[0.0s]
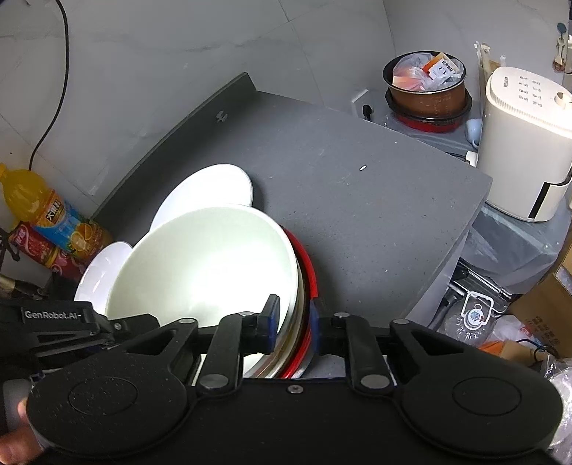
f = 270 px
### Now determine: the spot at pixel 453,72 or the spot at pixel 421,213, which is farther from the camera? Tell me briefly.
The farther one is the spot at pixel 453,72.

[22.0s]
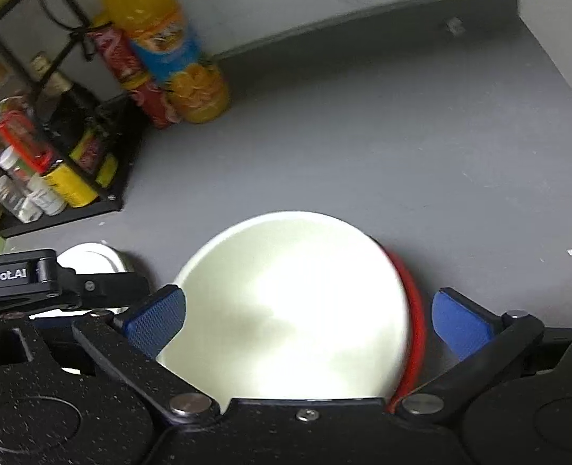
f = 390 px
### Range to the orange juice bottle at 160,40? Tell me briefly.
The camera is 41.5 cm from the orange juice bottle at 160,40.

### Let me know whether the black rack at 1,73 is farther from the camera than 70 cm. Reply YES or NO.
NO

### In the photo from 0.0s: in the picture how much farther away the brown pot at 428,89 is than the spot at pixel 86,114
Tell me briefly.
Roughly 15.3 cm farther from the camera.

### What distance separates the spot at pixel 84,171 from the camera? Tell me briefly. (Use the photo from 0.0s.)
40.9 cm from the camera.

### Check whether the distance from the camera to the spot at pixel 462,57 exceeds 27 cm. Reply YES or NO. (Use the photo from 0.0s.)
YES

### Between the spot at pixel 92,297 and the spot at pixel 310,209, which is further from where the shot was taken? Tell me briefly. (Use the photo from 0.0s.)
That would be the spot at pixel 92,297.

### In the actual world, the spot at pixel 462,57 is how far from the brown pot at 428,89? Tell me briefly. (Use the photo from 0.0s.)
Looks like 25.2 cm.

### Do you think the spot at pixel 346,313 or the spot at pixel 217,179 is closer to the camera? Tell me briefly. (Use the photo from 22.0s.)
The spot at pixel 346,313 sits closer.

